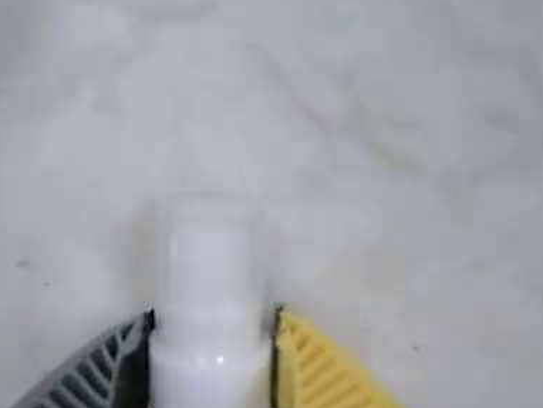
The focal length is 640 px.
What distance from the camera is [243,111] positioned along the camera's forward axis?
14.3cm

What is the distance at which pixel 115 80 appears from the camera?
0.147 metres

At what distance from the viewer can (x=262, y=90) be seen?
142 mm

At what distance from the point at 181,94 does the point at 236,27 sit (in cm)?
1.9

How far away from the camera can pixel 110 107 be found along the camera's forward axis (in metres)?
0.148

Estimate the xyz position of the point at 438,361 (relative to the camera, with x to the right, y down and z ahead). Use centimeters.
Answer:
(3.7, 3.5, 14.4)

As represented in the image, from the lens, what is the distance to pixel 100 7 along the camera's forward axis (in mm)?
146

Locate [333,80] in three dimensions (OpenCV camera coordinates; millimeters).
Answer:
(13, -26, 139)

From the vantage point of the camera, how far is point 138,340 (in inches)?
4.66

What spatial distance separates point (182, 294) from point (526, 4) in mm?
87

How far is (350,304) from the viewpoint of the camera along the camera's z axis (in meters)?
0.145

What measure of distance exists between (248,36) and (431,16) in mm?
38

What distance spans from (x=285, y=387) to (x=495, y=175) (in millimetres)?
63

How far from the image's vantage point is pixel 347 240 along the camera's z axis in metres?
0.143

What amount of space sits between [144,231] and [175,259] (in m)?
0.035

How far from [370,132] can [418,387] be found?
58 millimetres

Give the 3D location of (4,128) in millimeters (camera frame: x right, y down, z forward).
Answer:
(-65, -18, 153)

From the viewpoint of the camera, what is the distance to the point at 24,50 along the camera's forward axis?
0.491ft
